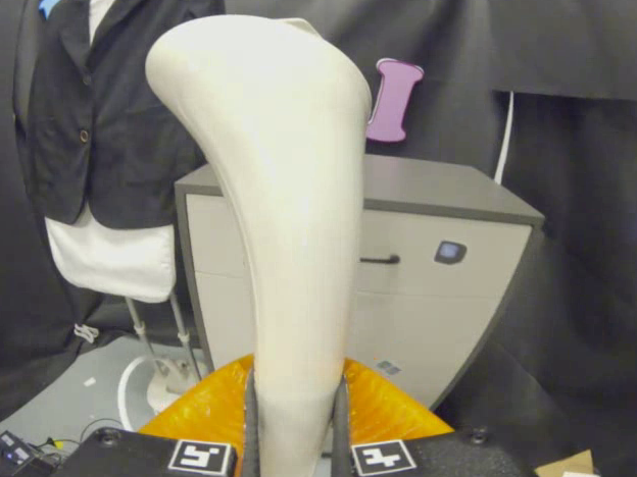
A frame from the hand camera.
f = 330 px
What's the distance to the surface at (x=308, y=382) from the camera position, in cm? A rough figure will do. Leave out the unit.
10
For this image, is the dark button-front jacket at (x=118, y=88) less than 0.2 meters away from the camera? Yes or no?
no
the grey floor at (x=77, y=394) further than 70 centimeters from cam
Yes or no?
yes
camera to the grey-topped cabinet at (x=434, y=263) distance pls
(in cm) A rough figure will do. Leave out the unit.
43
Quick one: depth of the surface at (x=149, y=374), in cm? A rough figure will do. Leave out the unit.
118
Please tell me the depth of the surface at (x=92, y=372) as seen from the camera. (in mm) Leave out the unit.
1096
